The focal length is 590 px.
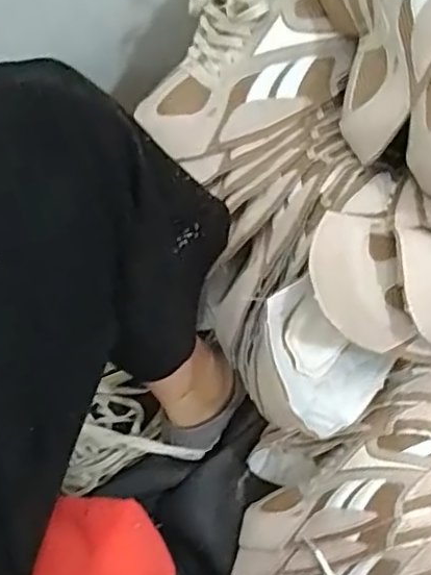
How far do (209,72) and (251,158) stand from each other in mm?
84

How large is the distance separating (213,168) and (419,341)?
0.244 m

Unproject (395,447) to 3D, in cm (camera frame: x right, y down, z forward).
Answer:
(16.2, 14.3, 50.2)

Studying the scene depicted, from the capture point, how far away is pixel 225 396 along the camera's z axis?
1.911 ft

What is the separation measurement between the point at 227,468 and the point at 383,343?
0.884 ft

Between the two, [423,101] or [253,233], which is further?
[253,233]

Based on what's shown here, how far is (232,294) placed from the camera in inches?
20.65

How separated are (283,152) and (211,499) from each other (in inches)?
14.23

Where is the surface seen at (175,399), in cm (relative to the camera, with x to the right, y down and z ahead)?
(-3.3, 10.4, 54.8)

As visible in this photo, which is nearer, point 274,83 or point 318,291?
point 318,291

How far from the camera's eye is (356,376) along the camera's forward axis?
0.518 meters

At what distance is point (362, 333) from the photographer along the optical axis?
16.72 inches

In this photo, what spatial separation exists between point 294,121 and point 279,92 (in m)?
0.028

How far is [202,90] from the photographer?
0.561m

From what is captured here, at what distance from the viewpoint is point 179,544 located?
24.27 inches

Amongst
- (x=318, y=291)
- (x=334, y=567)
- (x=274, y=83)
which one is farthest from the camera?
(x=274, y=83)

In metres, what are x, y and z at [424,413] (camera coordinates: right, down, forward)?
(0.187, 0.112, 0.497)

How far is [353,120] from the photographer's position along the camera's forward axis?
49.6cm

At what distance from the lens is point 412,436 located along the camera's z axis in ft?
1.630

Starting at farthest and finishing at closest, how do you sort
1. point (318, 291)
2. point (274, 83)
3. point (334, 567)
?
point (274, 83) → point (334, 567) → point (318, 291)

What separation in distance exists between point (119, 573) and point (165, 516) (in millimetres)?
181

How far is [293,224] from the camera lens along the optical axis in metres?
0.515
